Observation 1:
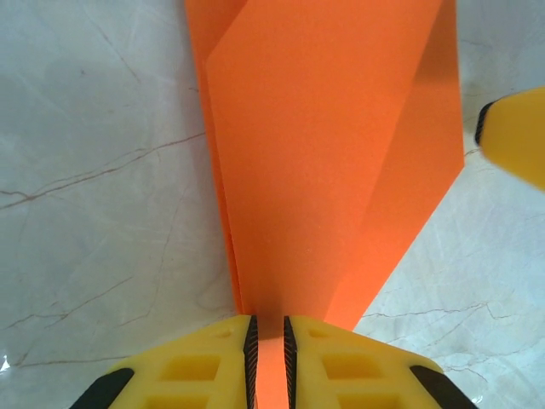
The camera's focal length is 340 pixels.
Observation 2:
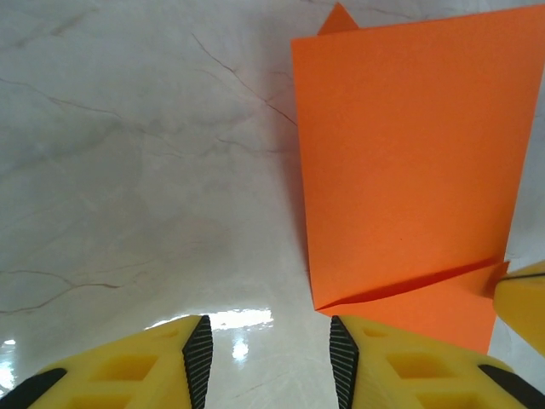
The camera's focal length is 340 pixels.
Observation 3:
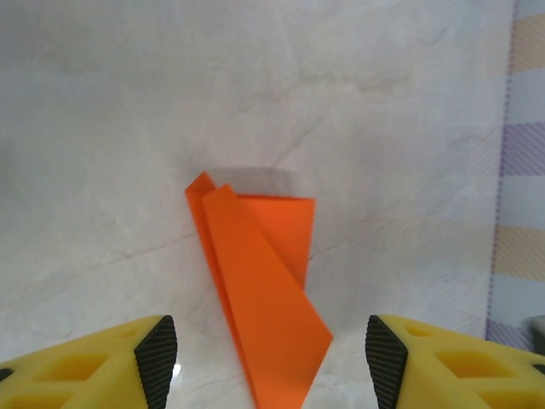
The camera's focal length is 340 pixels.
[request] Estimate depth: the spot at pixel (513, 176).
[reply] 55.5 centimetres
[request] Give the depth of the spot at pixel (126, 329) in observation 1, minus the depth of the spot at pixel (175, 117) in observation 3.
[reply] -7.6 centimetres
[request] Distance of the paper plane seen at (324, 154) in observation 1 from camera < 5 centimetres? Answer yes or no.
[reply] no
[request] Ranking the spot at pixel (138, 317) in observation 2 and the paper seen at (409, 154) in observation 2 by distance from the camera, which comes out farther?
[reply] the paper seen at (409, 154) in observation 2
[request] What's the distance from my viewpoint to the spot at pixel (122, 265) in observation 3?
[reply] 15.2 centimetres
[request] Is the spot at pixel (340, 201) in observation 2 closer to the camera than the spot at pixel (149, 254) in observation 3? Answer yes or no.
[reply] yes
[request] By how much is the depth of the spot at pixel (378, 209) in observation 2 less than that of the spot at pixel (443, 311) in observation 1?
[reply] 2.4 centimetres
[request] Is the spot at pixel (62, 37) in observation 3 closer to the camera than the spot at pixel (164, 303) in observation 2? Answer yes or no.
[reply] no
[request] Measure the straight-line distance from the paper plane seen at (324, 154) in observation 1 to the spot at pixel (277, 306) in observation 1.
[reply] 4.9 centimetres
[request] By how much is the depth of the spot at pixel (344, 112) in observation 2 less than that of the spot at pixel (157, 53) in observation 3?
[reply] 4.1 centimetres
